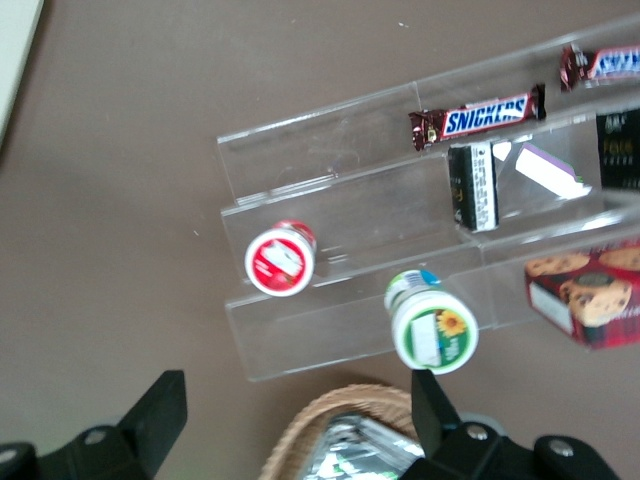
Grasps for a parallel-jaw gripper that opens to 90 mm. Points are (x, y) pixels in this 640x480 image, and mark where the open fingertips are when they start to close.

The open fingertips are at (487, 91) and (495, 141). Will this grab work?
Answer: Yes

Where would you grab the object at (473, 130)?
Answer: [[466, 89], [499, 148]]

